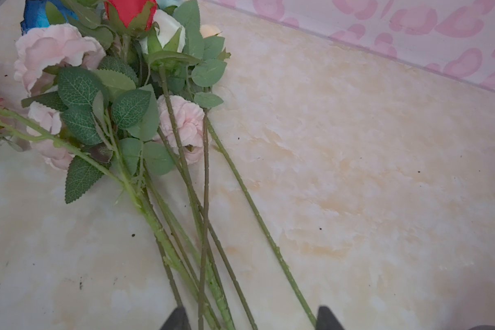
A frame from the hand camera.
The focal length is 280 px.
If this photo were flipped vertically, which side would the dark blue bloom be on, left or right?
=> left
Which direction in the camera image, left or right, would you advise sending the gripper so it ends up farther from the dark blue bloom?
=> right
